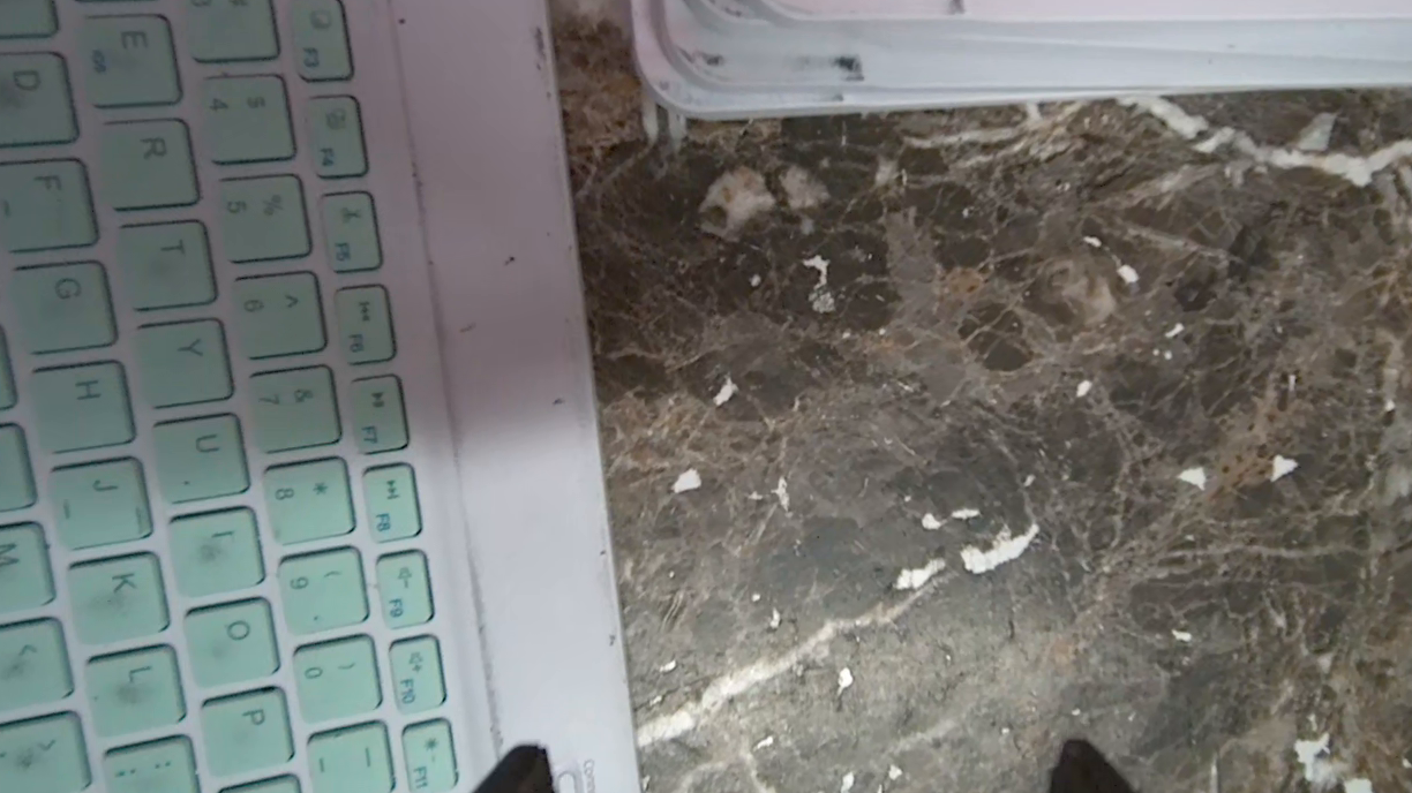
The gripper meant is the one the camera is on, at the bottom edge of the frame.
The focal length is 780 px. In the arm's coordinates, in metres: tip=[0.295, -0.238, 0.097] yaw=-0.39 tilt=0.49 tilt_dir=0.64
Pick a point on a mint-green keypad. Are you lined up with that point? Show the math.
Mint-green keypad: at (17, 656)
Spot straight below the gripper: (700, 565)
Error right in the picture: about -0.125 m
Error up in the picture: about -0.004 m
Picture right, in the arm's axes = (cos(yaw), sin(yaw)) = (cos(-0.39), sin(-0.39)) = (0.925, -0.380)
Picture up, in the arm's axes = (-sin(yaw), cos(yaw)) = (0.380, 0.925)
Move = error right * picture right + error up * picture up = -0.125 * (0.925, -0.380) + (-0.004) * (0.380, 0.925) = (-0.117, 0.044) m
Goal = tip + move = (0.295, -0.238) + (-0.117, 0.044) = (0.178, -0.194) m
Length of the move = sqrt((-0.117)^2 + 0.044^2) = 0.125 m
Lined up (within 0.02 m)? 0.125 >= 0.02, so no
